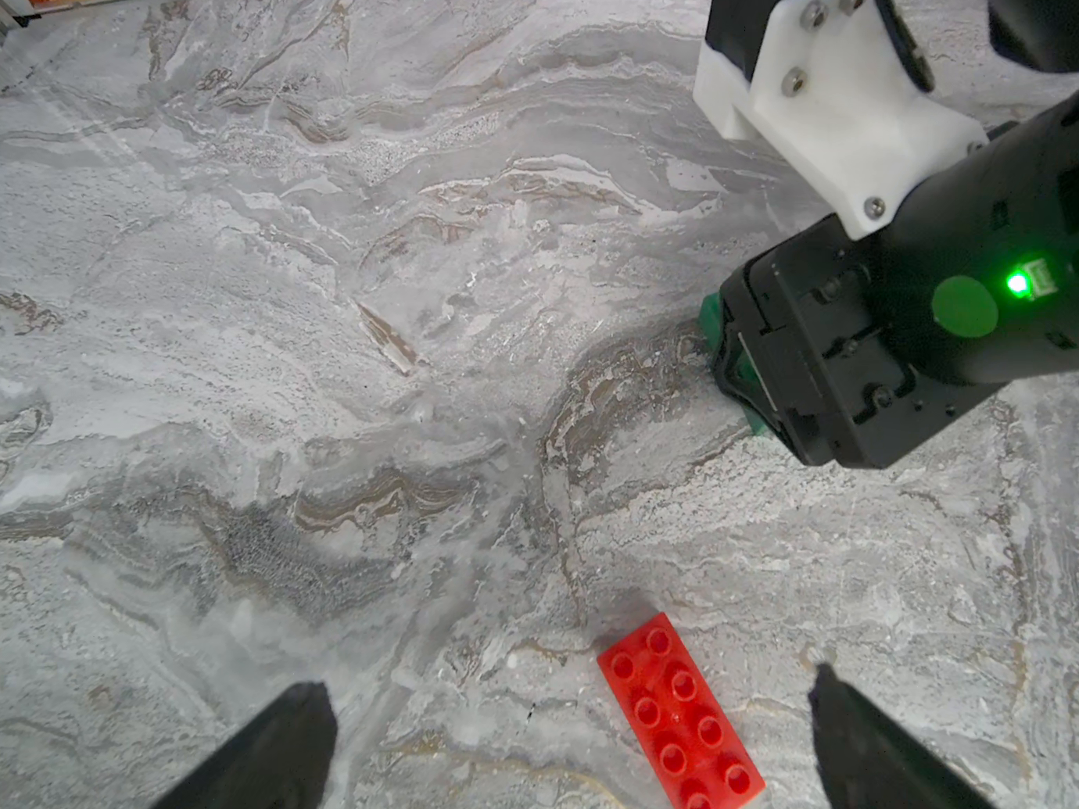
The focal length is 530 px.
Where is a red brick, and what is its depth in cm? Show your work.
Position in the image: (681, 726)
Edge pixels: (642, 747), (718, 704)
Size in the image = sqrt((718 - 642)**2 + (747 - 704)**2) = 87 px
Physical size ~ 3.2 cm
Distance from the camera = focal length * physical size / size in the image = 530 * 3.2 / 87 = 19.5 cm
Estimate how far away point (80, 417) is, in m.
0.275
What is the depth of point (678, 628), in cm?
21.9
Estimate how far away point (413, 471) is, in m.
0.251
